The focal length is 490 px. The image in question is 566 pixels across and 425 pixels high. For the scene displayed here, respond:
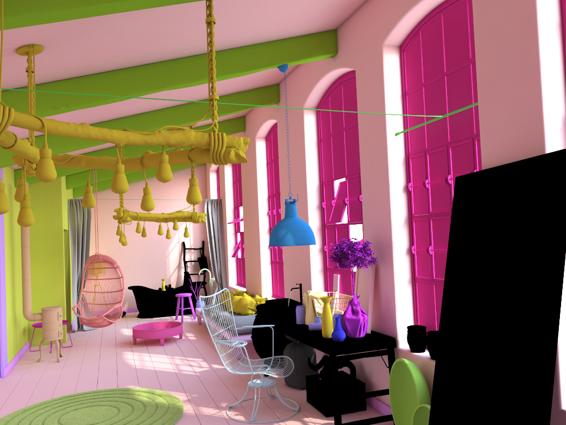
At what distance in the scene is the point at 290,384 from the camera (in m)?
5.78

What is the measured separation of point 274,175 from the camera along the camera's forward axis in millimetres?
8513

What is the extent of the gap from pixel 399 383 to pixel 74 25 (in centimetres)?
389

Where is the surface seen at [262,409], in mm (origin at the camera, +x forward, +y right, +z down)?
(5133, -211, 1998)

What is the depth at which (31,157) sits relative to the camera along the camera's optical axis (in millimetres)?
3046

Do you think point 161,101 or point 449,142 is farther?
point 161,101

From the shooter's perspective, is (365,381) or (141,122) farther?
(141,122)

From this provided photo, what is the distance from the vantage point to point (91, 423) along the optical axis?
481 cm

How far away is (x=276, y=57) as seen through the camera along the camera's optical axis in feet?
17.5

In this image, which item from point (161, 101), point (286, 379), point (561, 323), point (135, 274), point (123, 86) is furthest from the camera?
point (135, 274)

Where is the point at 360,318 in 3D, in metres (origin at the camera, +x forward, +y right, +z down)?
(4.58, 0.73, 0.94)

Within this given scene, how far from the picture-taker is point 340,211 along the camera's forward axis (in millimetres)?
6029

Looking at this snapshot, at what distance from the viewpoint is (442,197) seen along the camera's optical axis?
167 inches

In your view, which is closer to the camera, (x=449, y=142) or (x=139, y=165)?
(x=139, y=165)

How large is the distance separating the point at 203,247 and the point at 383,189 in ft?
29.7

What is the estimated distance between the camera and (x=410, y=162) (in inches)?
183

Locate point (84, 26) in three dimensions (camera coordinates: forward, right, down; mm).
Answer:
(3654, -1477, -1425)

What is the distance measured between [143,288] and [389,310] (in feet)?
28.7

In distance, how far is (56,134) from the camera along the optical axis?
103 inches

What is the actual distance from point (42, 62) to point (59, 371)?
15.6 ft

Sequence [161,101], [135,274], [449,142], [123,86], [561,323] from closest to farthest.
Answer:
[561,323], [449,142], [123,86], [161,101], [135,274]

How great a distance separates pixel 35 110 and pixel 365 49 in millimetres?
3239

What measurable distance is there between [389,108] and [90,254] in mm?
9811
